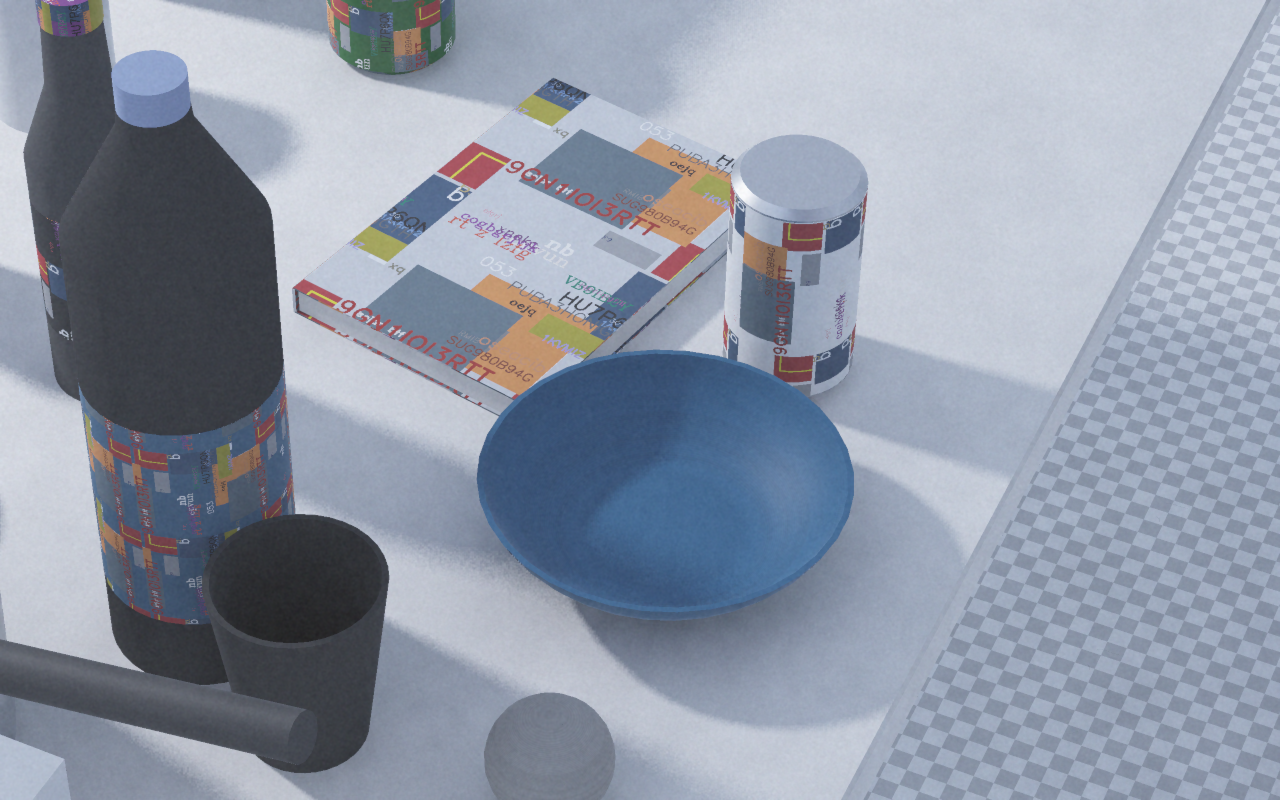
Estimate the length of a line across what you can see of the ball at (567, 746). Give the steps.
Physical span ≈ 5.5 cm
Edges: (485, 746), (613, 746)
Apparent span = 613 − 485 = 128 px
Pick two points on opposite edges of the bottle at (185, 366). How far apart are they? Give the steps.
Physical span ≈ 8.6 cm
Edges: (78, 380), (282, 354)
Apparent span = √((282 − 78)² + (380 − 354)²) = 206 px
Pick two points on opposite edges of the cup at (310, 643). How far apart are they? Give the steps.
Physical span ≈ 7.1 cm
Edges: (214, 631), (378, 653)
Apparent span = √((378 − 214)² + (653 − 631)²) = 165 px
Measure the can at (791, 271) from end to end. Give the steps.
Physical span ≈ 12.2 cm
Edges: (782, 379), (803, 135)
Apparent span = √((803 − 782)² + (379 − 135)²) = 245 px
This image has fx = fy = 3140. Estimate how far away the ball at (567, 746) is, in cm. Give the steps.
Distance = focal length × physical span ÷ apparent span = 3140 × 5.5 ÷ 128 = 134.9 cm
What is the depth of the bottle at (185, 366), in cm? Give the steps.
Distance = focal length × physical span ÷ apparent span = 3140 × 8.6 ÷ 206 = 131.1 cm
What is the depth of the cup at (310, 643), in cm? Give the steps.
Distance = focal length × physical span ÷ apparent span = 3140 × 7.1 ÷ 165 = 135.1 cm
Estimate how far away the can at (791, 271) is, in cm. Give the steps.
Distance = focal length × physical span ÷ apparent span = 3140 × 12.2 ÷ 245 = 156.4 cm
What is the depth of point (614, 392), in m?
1.535
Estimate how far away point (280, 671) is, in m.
1.327
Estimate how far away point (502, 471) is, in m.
1.489
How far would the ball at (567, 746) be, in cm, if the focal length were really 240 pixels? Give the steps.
Distance = focal length × physical span ÷ apparent span = 240 × 5.5 ÷ 128 = 10.3 cm
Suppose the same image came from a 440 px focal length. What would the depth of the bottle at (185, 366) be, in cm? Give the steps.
Distance = focal length × physical span ÷ apparent span = 440 × 8.6 ÷ 206 = 18.4 cm
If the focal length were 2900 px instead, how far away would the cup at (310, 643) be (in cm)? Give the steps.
Distance = focal length × physical span ÷ apparent span = 2900 × 7.1 ÷ 165 = 124.8 cm
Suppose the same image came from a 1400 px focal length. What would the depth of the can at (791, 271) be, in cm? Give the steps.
Distance = focal length × physical span ÷ apparent span = 1400 × 12.2 ÷ 245 = 69.7 cm
